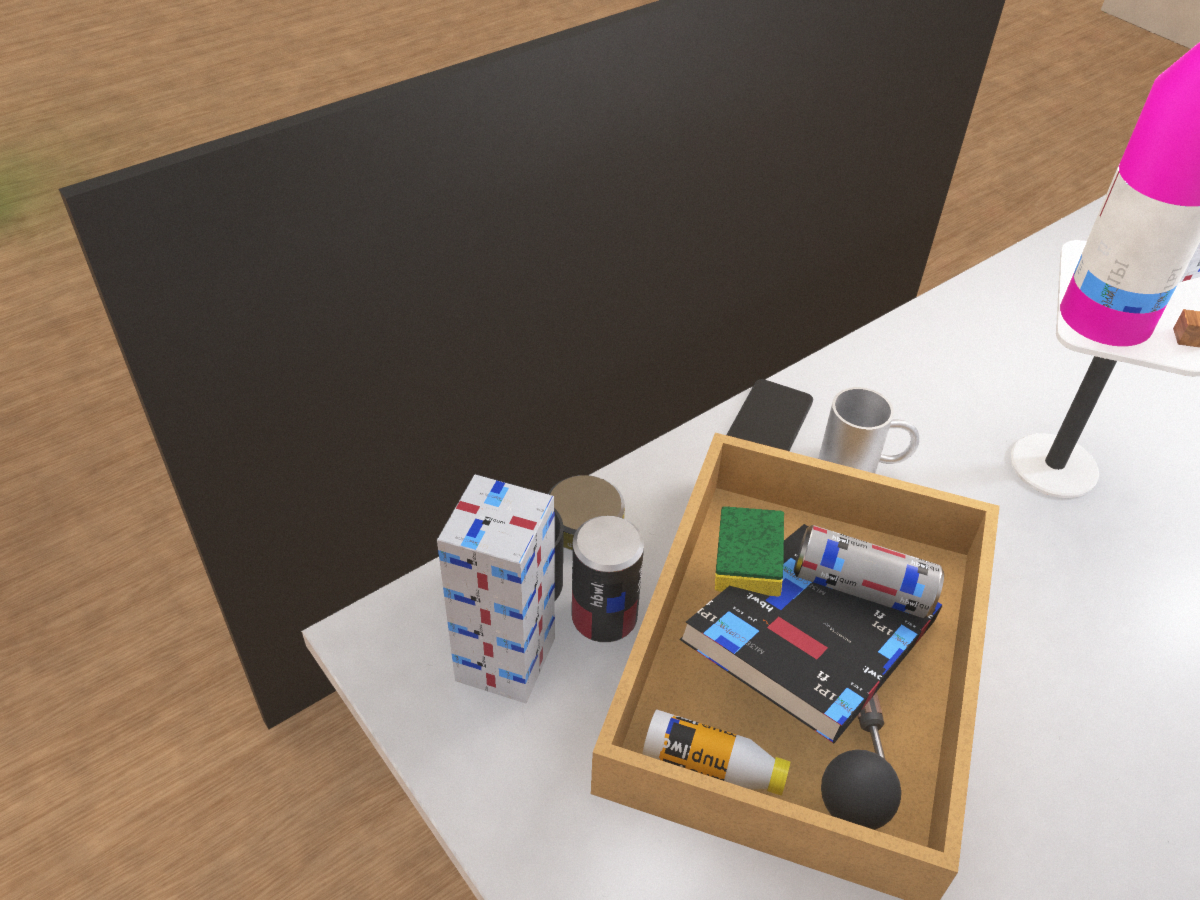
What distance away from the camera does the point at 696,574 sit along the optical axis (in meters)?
1.12

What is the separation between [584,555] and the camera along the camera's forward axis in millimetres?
984

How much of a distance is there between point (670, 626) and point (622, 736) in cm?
14.5

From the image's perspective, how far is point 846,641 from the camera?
996mm

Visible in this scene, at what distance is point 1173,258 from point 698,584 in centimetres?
53.1

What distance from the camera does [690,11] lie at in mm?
1380

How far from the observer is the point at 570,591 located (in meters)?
1.11

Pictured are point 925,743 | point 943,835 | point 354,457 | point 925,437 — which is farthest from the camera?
point 354,457

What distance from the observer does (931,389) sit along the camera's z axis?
1.33 meters

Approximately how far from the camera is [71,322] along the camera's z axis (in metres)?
2.43

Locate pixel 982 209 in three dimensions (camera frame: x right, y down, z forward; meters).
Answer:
(1.005, -0.632, 2.843)

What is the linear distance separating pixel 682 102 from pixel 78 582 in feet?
4.42

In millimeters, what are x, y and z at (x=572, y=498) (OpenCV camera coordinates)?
(-29, 51, 1147)

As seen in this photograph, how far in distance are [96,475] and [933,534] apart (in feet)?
5.42

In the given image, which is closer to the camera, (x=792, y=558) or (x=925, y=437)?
(x=792, y=558)

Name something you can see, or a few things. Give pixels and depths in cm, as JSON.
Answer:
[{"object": "bottle", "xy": [714, 753], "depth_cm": 93.3}, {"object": "book", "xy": [806, 645], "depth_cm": 97.8}]

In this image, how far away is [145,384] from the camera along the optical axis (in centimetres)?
120.7

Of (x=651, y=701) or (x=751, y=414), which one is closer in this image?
(x=651, y=701)
